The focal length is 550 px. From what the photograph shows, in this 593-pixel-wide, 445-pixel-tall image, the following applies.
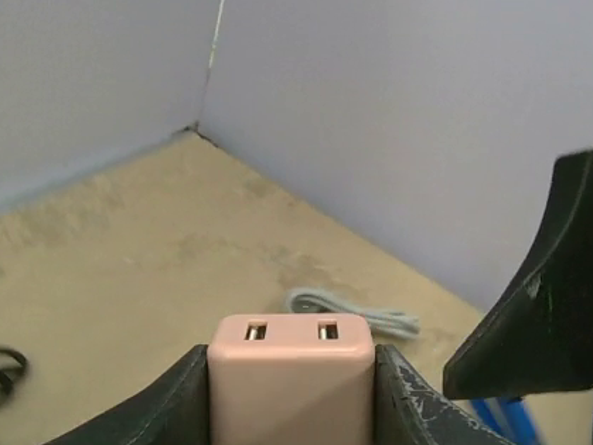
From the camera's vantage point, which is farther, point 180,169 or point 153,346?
point 180,169

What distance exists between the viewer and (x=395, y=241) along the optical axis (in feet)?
2.726

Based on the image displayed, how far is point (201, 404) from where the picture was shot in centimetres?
11.7

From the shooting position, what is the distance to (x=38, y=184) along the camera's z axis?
0.708 metres

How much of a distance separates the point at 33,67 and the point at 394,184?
1.564 feet

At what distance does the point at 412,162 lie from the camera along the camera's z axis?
2.540ft

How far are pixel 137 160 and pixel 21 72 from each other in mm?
208

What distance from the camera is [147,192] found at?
75.5 centimetres

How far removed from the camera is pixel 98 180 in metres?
0.743

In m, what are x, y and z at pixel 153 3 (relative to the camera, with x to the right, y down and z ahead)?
(-0.182, -0.278, 0.735)

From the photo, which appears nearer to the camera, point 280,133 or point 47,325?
point 47,325

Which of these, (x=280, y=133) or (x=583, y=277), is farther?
(x=280, y=133)

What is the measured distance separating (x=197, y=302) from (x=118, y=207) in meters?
0.180

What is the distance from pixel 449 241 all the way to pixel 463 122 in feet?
0.560

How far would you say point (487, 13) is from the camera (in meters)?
0.659

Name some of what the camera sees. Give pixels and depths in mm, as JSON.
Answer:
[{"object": "pink two-port USB plug", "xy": [293, 410], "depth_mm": 126}]

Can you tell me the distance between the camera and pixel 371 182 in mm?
820

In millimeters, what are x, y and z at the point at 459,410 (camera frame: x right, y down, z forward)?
(29, 34, 95)
